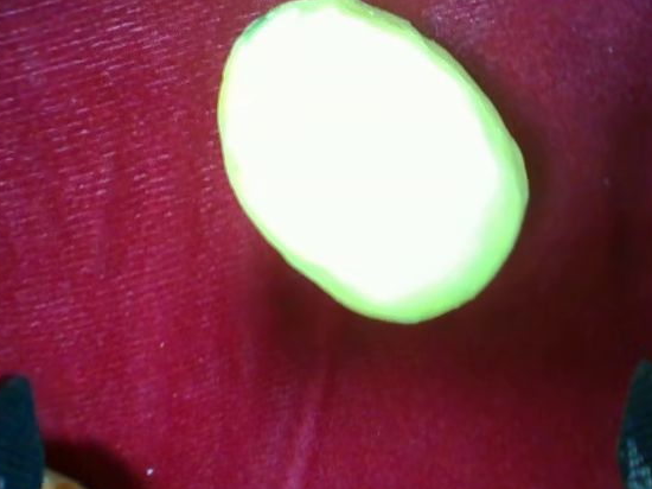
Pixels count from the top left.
(1) If I'm looking through this camera, how far away is pixel 210,214? [m] Leave out the unit.
Solution: 0.213
(2) If I'm looking through this camera, how far away is pixel 242,150? [m] Leave out the unit.
Solution: 0.172
(3) If I'm looking through this camera, how far away is pixel 250,67? [m] Leave out the unit.
Solution: 0.167
(4) If I'm looking through this camera, how far away is pixel 343,363? [m] Leave out the unit.
Solution: 0.231
